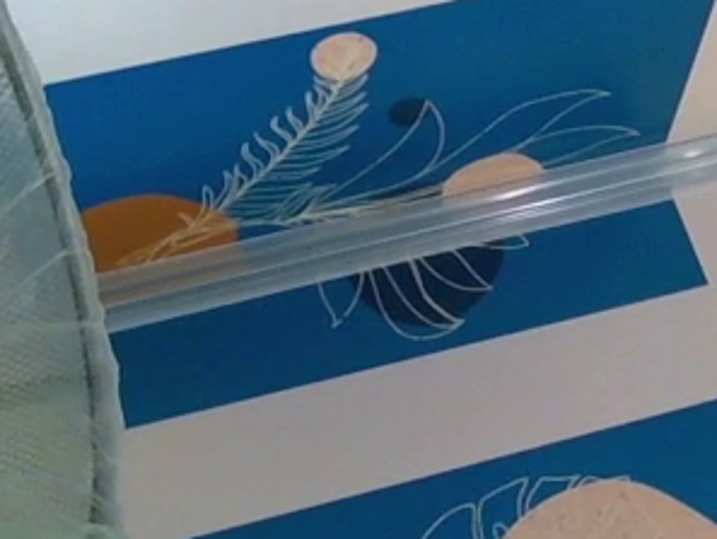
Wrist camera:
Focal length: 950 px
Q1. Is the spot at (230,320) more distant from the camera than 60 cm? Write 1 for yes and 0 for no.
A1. 1

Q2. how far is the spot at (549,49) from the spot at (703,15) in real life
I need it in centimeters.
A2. 13.0 cm.

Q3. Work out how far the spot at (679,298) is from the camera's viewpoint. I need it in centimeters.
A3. 86.7 cm.

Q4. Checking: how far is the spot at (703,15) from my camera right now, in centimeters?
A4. 74.9 cm.

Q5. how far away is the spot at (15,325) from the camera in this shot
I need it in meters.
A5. 0.391 m.

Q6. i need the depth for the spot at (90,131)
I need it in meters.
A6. 0.727 m.

